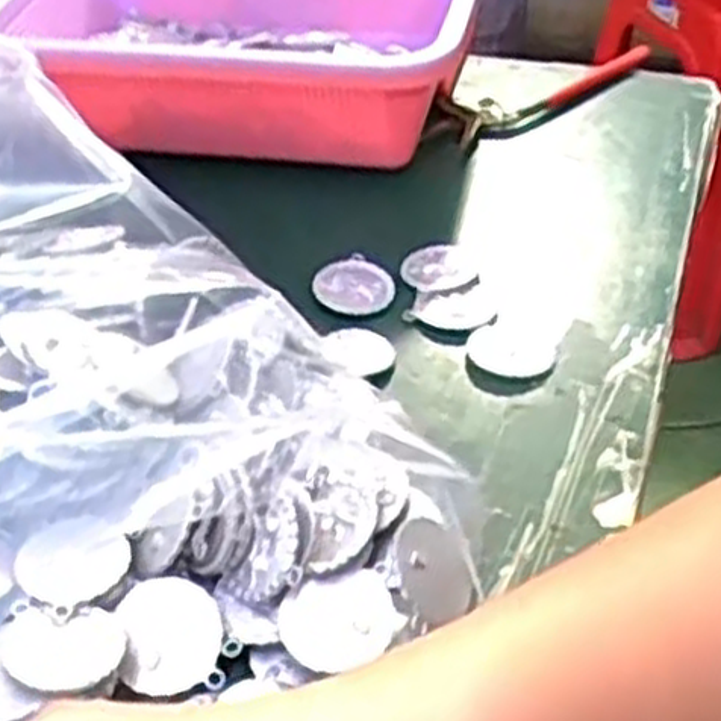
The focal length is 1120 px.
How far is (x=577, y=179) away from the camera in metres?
0.597

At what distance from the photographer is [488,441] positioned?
45.0 centimetres

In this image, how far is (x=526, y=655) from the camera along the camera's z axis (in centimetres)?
26.3

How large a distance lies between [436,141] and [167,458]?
0.979 feet

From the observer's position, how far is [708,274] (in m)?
1.489

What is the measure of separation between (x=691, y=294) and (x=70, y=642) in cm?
130.4

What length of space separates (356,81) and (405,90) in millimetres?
24

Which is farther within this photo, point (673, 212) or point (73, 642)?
point (673, 212)

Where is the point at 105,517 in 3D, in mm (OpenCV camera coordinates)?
(-89, 55, 391)

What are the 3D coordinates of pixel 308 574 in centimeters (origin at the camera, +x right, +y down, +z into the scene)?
(-1.7, 7.1, 37.6)

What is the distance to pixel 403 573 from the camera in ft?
1.236

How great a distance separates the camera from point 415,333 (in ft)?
1.646

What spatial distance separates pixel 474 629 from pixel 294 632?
106mm

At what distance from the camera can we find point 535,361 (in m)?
0.487

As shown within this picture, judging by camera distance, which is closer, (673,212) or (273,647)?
(273,647)

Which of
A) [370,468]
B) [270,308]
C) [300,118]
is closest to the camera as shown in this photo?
[370,468]

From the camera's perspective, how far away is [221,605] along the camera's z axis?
1.244ft

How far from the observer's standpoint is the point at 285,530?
37.1cm

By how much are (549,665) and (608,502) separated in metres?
0.177

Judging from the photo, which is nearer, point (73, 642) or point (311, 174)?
point (73, 642)

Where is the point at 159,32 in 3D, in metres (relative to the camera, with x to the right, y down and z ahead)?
(-0.124, -0.202, 0.683)

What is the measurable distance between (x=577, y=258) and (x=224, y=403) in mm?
211

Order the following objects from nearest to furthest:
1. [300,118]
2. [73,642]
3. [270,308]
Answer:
1. [73,642]
2. [270,308]
3. [300,118]
